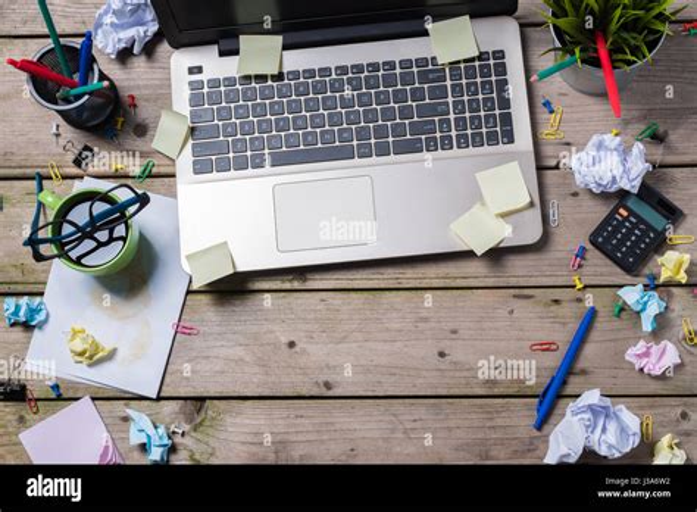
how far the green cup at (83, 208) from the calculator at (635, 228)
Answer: 575 millimeters
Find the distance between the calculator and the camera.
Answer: 1190 millimeters
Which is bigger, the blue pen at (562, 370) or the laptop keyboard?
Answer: The laptop keyboard
